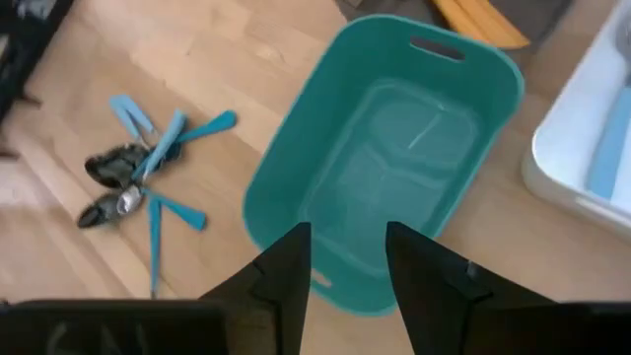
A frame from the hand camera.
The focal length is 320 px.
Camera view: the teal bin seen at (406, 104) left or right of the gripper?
right
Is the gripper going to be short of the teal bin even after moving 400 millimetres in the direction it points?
no
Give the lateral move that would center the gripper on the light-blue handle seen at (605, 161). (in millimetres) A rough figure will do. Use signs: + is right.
+206
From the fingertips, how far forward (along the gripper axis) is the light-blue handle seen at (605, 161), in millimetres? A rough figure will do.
132
